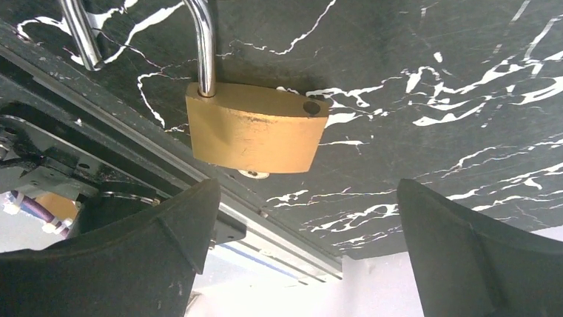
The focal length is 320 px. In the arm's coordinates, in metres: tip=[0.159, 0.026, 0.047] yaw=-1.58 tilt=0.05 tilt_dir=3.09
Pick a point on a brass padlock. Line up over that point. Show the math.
Brass padlock: pixel (255, 124)
Spot straight below the gripper: (296, 141)
Gap right in the image ≈ -0.018 m
Gap up in the image ≈ 0.013 m
Image right, in the arm's axes = (cos(yaw), sin(yaw)) = (cos(-1.58), sin(-1.58)) = (-0.009, -1.000)
Image up, in the arm's axes = (-sin(yaw), cos(yaw)) = (1.000, -0.009)
Move = gap right × image right + gap up × image up = -0.018 × (-0.009, -1.000) + 0.013 × (1.000, -0.009) = (0.013, 0.018) m
New position = tip + move = (0.159, 0.026) + (0.013, 0.018) = (0.172, 0.044) m
Distance to move = √(0.013² + 0.018²) = 0.022 m
Lined up already (within 0.02 m)? 0.022 ≥ 0.02, so no
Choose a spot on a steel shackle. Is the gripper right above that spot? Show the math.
Steel shackle: pixel (70, 4)
Spot straight below the gripper: (296, 141)
Gap right in the image ≈ -0.081 m
Gap up in the image ≈ 0.066 m
Image right, in the arm's axes = (cos(yaw), sin(yaw)) = (cos(-1.58), sin(-1.58)) = (-0.009, -1.000)
Image up, in the arm's axes = (-sin(yaw), cos(yaw)) = (1.000, -0.009)
Move = gap right × image right + gap up × image up = -0.081 × (-0.009, -1.000) + 0.066 × (1.000, -0.009) = (0.067, 0.080) m
New position = tip + move = (0.159, 0.026) + (0.067, 0.080) = (0.226, 0.106) m
Distance to move = √(0.067² + 0.080²) = 0.104 m
Lined up (within 0.02 m)? 0.104 ≥ 0.02, so no
